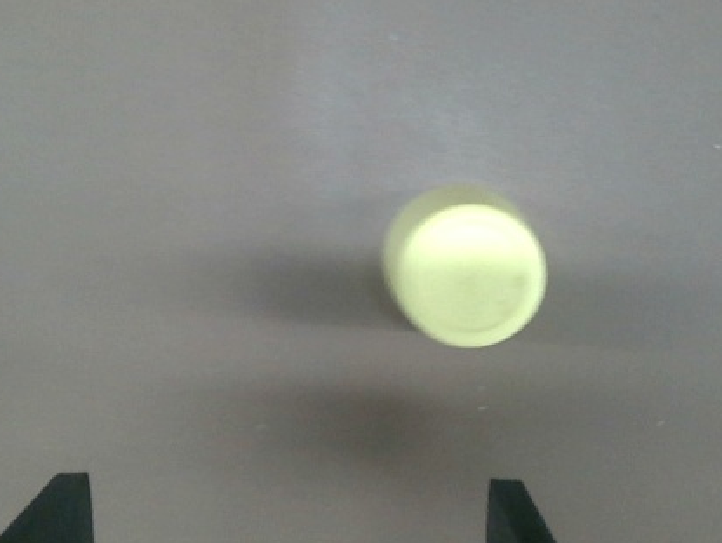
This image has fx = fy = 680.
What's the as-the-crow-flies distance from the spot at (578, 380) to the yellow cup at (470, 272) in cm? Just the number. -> 12.1
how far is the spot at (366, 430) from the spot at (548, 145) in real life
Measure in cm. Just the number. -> 17.3
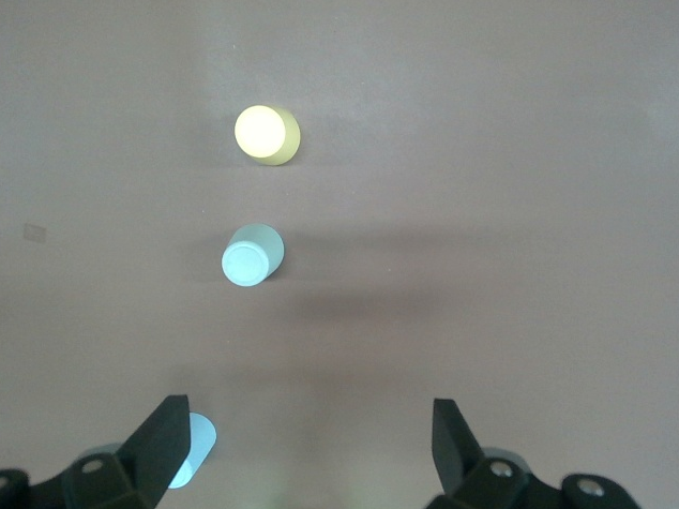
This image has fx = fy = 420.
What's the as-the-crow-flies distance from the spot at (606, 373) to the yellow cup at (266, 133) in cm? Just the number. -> 59.9
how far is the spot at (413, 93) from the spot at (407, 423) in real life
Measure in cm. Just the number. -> 47.9
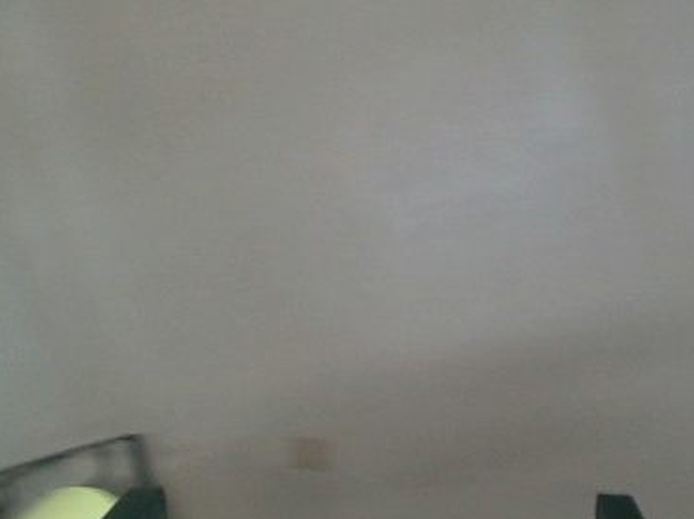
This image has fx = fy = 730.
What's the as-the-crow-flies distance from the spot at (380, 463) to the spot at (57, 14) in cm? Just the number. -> 42.0
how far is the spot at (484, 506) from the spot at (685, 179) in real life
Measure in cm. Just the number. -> 27.6
